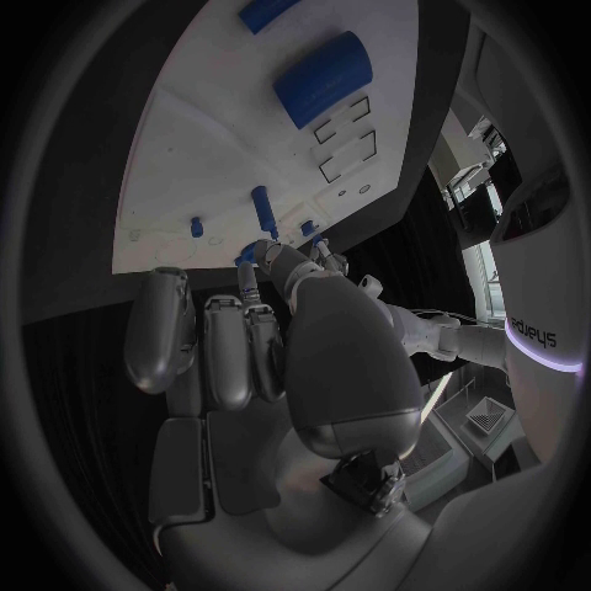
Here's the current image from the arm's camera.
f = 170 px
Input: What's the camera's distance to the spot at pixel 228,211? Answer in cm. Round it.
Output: 17 centimetres
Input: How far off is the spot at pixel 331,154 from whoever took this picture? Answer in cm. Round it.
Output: 14 centimetres
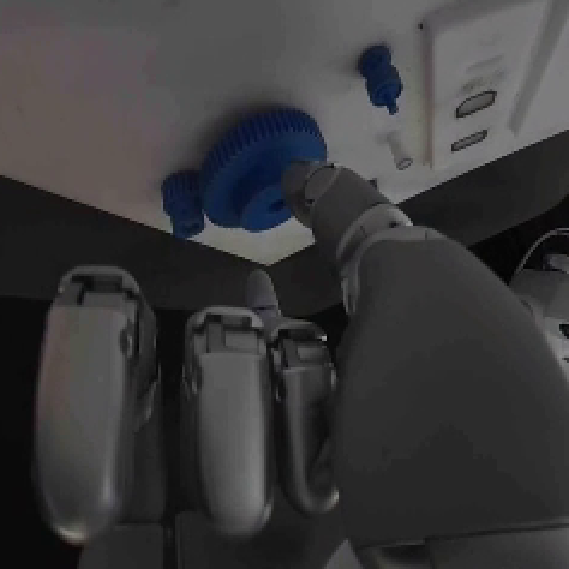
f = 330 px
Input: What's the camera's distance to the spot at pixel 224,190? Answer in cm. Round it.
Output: 14 centimetres
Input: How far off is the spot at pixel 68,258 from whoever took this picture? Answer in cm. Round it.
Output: 18 centimetres
